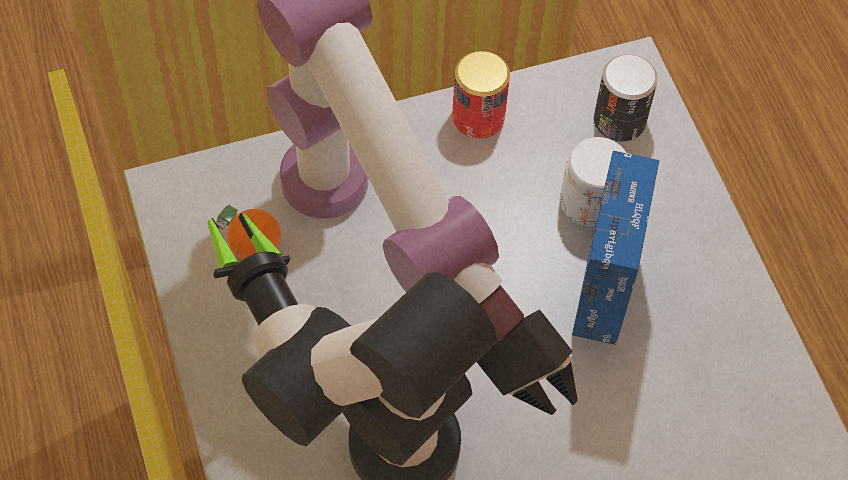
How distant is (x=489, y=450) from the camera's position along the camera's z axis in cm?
186.8

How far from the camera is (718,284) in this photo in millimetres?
1991

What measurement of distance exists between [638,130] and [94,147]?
125.2 centimetres

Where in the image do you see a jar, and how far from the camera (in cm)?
(586, 179), 194.8 cm

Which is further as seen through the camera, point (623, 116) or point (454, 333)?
point (623, 116)

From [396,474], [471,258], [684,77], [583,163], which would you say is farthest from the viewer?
[684,77]

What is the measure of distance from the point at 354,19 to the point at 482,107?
1.172 ft

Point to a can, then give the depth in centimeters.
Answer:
(480,94), 200.4 centimeters

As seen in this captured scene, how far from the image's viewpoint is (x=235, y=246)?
6.406ft

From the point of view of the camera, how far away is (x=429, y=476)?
71.34 inches

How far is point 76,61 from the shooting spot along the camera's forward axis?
3.020m

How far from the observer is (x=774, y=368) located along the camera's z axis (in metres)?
1.932

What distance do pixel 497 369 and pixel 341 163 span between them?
392mm

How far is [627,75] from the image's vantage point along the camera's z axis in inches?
79.58

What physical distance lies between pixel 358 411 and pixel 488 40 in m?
0.992

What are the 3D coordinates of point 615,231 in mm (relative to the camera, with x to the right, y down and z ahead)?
(227, -10, 1794)

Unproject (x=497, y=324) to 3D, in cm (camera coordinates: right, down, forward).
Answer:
(8.3, 9.5, 170.1)

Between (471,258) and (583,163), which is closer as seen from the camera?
(471,258)

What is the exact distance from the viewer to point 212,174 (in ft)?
6.758
